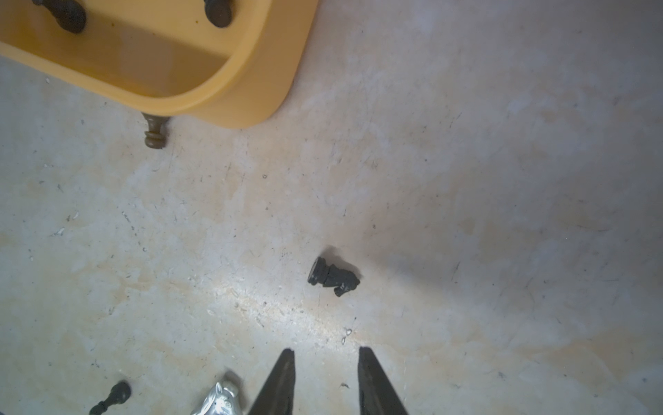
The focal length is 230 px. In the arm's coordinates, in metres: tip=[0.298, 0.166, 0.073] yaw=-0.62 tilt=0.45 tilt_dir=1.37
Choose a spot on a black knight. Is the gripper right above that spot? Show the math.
Black knight: at (333, 275)
Going straight down, the gripper lands at: (346, 293)
Gap right in the image ≈ -0.008 m
Gap up in the image ≈ 0.014 m
Image right, in the arm's axes = (cos(yaw), sin(yaw)) = (cos(-0.62), sin(-0.62)) = (0.814, -0.581)
Image up, in the arm's axes = (-sin(yaw), cos(yaw)) = (0.581, 0.814)
Move = gap right · image right + gap up · image up = -0.008 · (0.814, -0.581) + 0.014 · (0.581, 0.814) = (0.002, 0.016) m
Goal = tip + move = (0.298, 0.166) + (0.002, 0.016) = (0.300, 0.182) m
Distance to move = √(0.002² + 0.016²) = 0.016 m
Lined up (within 0.02 m)? 0.016 < 0.02, so yes
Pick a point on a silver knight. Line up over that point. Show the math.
Silver knight: at (217, 400)
Going straight down, the gripper lands at: (346, 293)
Gap right in the image ≈ -0.091 m
Gap up in the image ≈ -0.076 m
Image right, in the arm's axes = (cos(yaw), sin(yaw)) = (cos(-0.62), sin(-0.62)) = (0.814, -0.581)
Image up, in the arm's axes = (-sin(yaw), cos(yaw)) = (0.581, 0.814)
Move = gap right · image right + gap up · image up = -0.091 · (0.814, -0.581) + (-0.076) · (0.581, 0.814) = (-0.118, -0.009) m
Goal = tip + move = (0.298, 0.166) + (-0.118, -0.009) = (0.180, 0.157) m
Distance to move = √((-0.118)² + (-0.009)²) = 0.118 m
Lined up before the move (within 0.02 m)? 0.118 ≥ 0.02, so no
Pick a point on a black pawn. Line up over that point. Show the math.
Black pawn: at (112, 396)
Going straight down, the gripper lands at: (346, 293)
Gap right in the image ≈ -0.187 m
Gap up in the image ≈ -0.089 m
Image right, in the arm's axes = (cos(yaw), sin(yaw)) = (cos(-0.62), sin(-0.62)) = (0.814, -0.581)
Image up, in the arm's axes = (-sin(yaw), cos(yaw)) = (0.581, 0.814)
Move = gap right · image right + gap up · image up = -0.187 · (0.814, -0.581) + (-0.089) · (0.581, 0.814) = (-0.204, 0.036) m
Goal = tip + move = (0.298, 0.166) + (-0.204, 0.036) = (0.094, 0.202) m
Distance to move = √((-0.204)² + 0.036²) = 0.207 m
Lined up before the move (within 0.02 m)? 0.207 ≥ 0.02, so no
